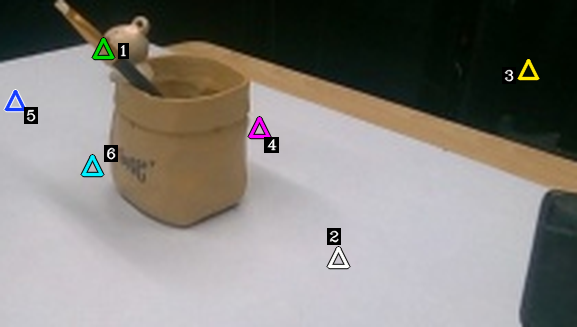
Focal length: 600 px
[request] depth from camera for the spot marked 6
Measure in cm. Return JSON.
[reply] {"estimate_cm": 38.9}
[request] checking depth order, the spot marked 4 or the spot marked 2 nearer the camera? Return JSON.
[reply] {"estimate": "spot marked 2"}
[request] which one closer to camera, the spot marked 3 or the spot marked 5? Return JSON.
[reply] {"estimate": "spot marked 5"}
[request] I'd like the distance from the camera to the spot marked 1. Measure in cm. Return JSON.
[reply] {"estimate_cm": 30.4}
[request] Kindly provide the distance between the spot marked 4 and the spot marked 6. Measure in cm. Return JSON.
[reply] {"estimate_cm": 13.7}
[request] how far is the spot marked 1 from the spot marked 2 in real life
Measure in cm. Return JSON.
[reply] {"estimate_cm": 16.5}
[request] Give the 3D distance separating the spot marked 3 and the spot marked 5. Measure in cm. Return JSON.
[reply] {"estimate_cm": 182.6}
